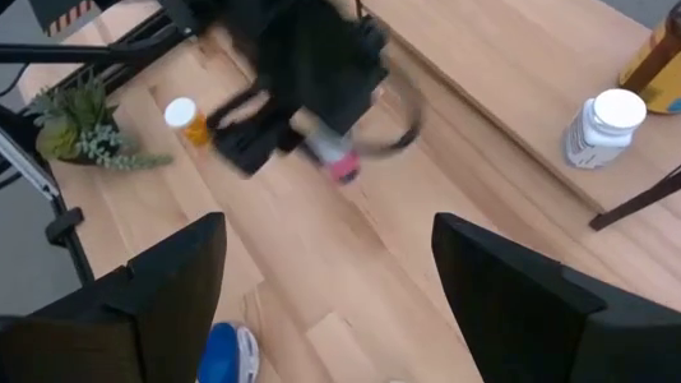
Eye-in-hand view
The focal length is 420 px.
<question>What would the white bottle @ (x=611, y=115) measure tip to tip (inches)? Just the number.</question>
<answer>3.4</answer>
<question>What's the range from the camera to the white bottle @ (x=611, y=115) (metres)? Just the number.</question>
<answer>0.358</answer>
